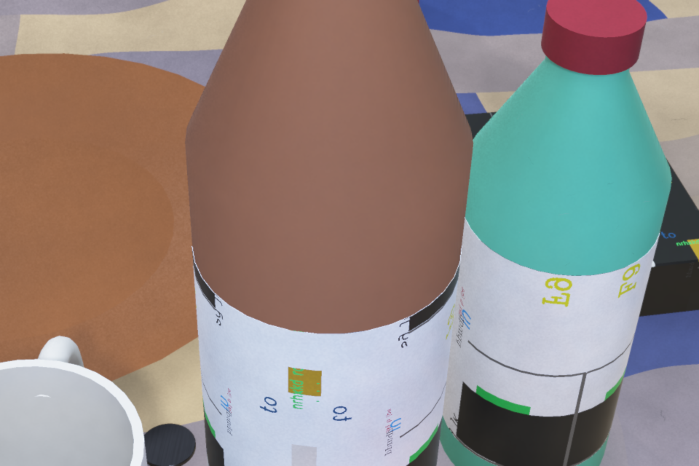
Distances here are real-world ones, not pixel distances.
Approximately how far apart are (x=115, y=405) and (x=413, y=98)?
0.151 meters

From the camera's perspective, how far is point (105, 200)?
592 mm

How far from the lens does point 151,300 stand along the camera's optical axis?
1.752ft

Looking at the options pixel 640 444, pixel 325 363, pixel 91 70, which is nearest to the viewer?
pixel 325 363

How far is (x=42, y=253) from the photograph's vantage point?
0.561 m

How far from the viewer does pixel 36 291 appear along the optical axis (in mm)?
542

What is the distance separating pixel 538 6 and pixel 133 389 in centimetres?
37.9

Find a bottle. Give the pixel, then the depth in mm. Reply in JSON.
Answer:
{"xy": [555, 249], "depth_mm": 389}

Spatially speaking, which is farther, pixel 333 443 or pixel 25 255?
pixel 25 255

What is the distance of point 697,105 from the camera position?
0.676 meters

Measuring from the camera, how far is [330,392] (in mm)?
336

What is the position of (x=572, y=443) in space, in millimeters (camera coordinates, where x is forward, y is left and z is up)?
(452, -82, -77)

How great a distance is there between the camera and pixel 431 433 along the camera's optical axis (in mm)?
375

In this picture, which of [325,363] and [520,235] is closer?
[325,363]

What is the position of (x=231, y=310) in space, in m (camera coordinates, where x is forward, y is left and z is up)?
(0.329, 0.031, -0.021)

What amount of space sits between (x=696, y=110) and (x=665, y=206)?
289 mm

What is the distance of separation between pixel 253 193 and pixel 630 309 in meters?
0.172

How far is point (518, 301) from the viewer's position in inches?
16.07
